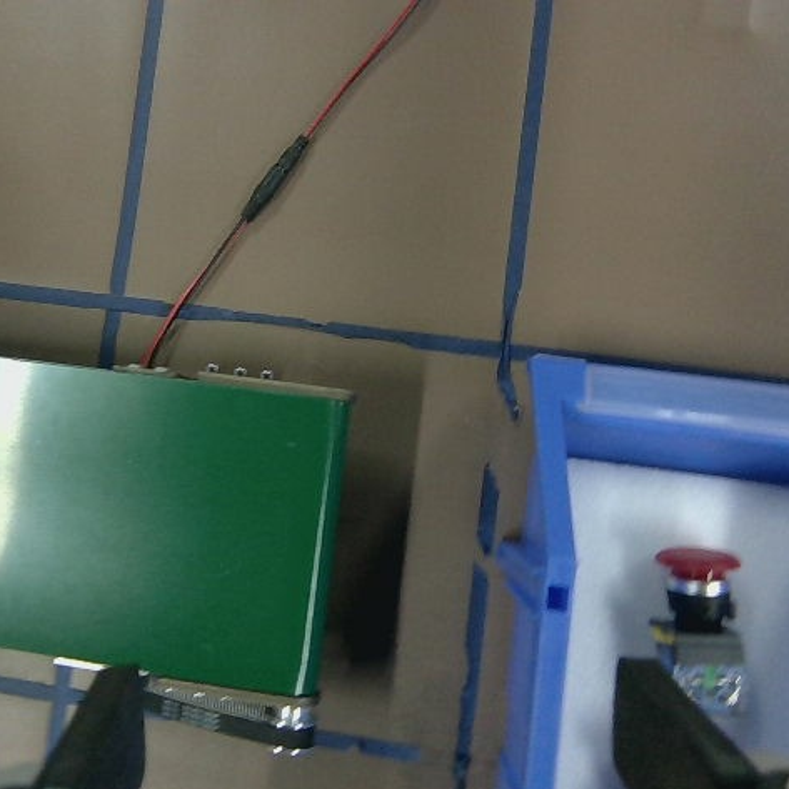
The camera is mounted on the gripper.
Input: How far to the side of the end effector does the red-capped button lie? Tell me briefly.
Output: Should be 170mm right.
Input: Robot, how far forward along the approach axis is the red-capped button from your fingertips? Tell me briefly.
Output: About 217mm along the axis.
